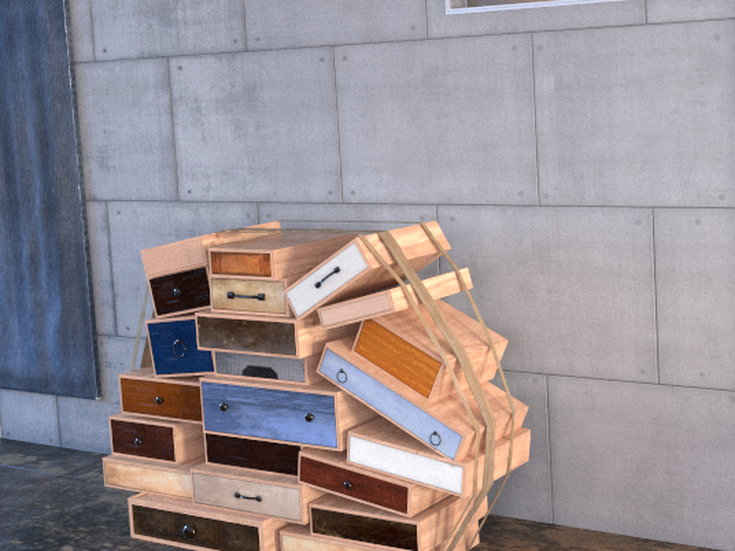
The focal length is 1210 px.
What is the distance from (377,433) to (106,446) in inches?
96.6

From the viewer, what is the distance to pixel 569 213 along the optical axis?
15.7 ft

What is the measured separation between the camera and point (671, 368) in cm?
461

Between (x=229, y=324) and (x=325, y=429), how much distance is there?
0.57 meters

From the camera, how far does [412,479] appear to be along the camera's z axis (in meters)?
4.52

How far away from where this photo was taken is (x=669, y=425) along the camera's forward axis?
4.65 m

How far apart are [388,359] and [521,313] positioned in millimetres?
708

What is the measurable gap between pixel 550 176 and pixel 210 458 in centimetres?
182

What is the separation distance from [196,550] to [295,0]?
7.80 feet

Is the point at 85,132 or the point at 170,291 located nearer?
the point at 170,291

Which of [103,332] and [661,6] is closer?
[661,6]

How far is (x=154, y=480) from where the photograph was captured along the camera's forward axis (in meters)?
5.36

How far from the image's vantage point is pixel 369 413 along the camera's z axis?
190 inches

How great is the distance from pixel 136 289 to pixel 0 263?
974mm

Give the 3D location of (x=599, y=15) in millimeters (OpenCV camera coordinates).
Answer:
(884, -998, 4555)

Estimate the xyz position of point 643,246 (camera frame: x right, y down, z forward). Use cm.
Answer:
(106, -11, 460)

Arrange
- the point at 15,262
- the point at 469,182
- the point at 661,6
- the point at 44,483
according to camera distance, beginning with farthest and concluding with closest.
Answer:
the point at 15,262 → the point at 44,483 → the point at 469,182 → the point at 661,6

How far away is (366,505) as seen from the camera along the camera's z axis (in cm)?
475

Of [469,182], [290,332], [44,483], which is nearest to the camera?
[290,332]

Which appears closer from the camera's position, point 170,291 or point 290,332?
point 290,332

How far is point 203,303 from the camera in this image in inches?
201

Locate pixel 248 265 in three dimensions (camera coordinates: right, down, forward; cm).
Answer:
(-45, -4, 478)

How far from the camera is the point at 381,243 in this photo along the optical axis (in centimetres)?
453
